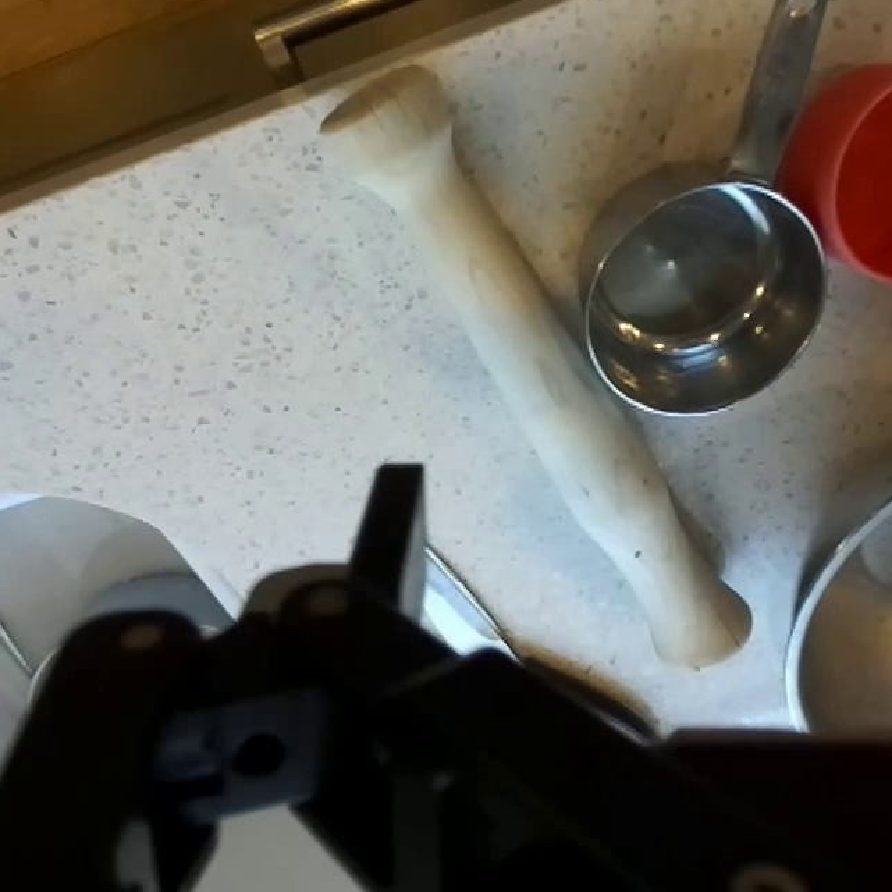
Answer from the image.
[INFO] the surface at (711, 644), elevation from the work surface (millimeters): 43
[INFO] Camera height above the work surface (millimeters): 365
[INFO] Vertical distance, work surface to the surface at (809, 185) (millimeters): 40
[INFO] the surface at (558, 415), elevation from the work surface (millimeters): 37
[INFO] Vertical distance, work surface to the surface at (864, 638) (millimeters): 40
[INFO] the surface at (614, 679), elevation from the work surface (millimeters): 0
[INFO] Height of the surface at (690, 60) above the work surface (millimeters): 0
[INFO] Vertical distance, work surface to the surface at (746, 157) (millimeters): 42
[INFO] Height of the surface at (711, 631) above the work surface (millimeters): 41
